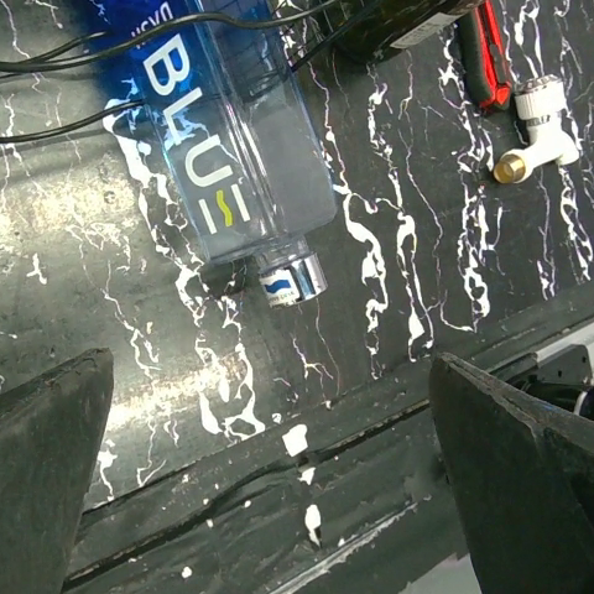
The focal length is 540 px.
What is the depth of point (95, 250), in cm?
29.4
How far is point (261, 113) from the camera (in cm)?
25.4
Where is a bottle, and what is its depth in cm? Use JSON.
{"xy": [227, 111], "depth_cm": 24.7}
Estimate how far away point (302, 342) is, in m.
0.360
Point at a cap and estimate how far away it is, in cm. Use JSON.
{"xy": [292, 281], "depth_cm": 28.1}
